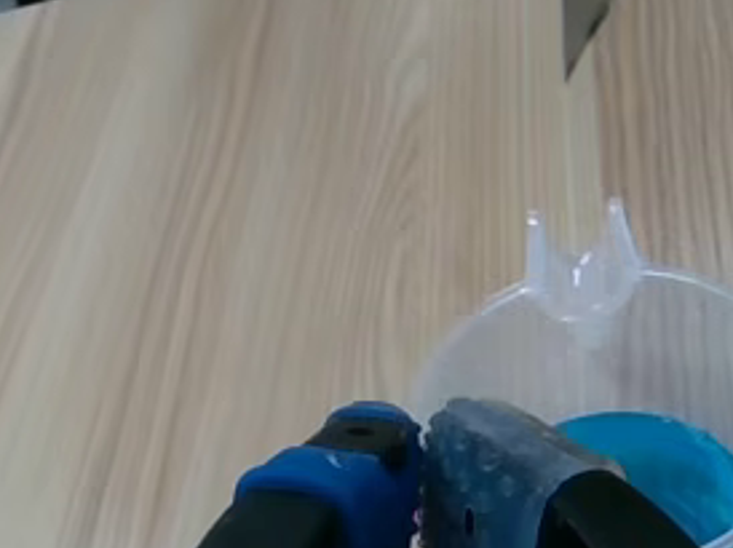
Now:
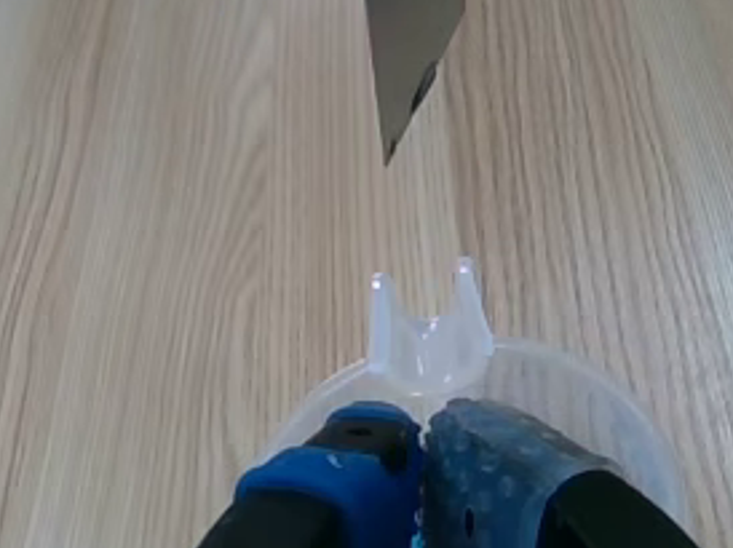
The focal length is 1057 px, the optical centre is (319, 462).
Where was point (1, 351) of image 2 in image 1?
[170, 295]
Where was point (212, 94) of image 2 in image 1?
[370, 67]
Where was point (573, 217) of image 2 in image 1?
[716, 181]
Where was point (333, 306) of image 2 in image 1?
[481, 259]
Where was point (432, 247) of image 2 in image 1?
[577, 207]
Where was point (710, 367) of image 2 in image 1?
out of view
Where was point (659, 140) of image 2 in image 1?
out of view
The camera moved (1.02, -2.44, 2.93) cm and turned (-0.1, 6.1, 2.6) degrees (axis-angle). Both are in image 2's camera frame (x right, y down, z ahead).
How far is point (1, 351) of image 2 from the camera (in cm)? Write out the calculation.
Match in image 1: (170, 295)
Lens distortion: small
With the camera's turn undone = (170, 295) rotated by (0.1, -6.1, -2.6) degrees = (45, 299)
Disparity in y = 299 - 351 = -52 px
Pixels from centre = 299 - 462 = -163 px
Depth = (focal length × move down - pixels from centre × move ahead) / disparity = (1057 × (-2.44) - (-163) × 2.93) / (-52) = (-2579.08 - (-477.59)) / (-52) = -2101.49 / (-52) = 40.4 cm
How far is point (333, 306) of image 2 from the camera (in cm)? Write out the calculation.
Match in image 1: (481, 259)
Lens distortion: small
With the camera's turn undone = (481, 259) rotated by (0.1, -6.1, -2.6) degrees = (358, 255)
Disparity in y = 255 - 306 = -51 px
Pixels from centre = 255 - 462 = -207 px
Depth = (focal length × move down - pixels from centre × move ahead) / disparity = (1057 × (-2.44) - (-207) × 2.93) / (-51) = (-2579.08 - (-606.51)) / (-51) = -1972.57 / (-51) = 38.7 cm
